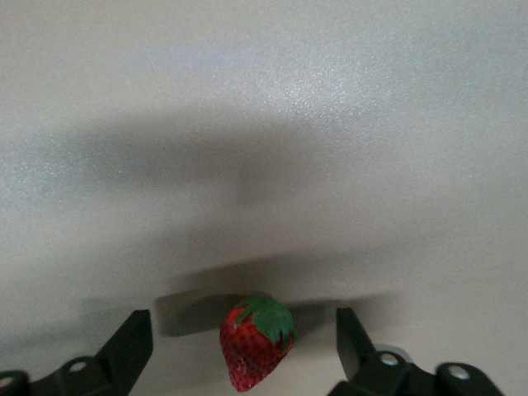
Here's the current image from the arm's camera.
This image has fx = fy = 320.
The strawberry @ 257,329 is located 0.039 metres from the end effector's fingertips.
